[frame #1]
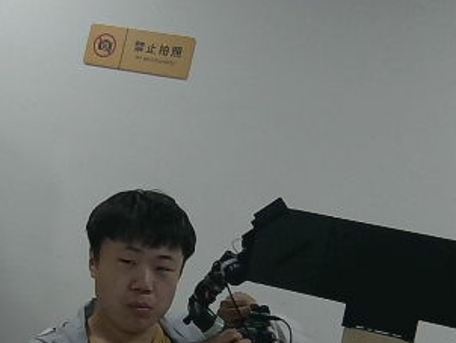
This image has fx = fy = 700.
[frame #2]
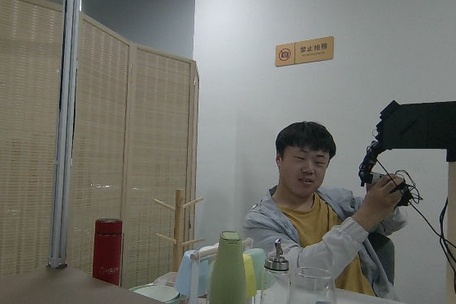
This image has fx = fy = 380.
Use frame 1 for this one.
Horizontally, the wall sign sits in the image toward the left.
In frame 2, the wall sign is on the right.
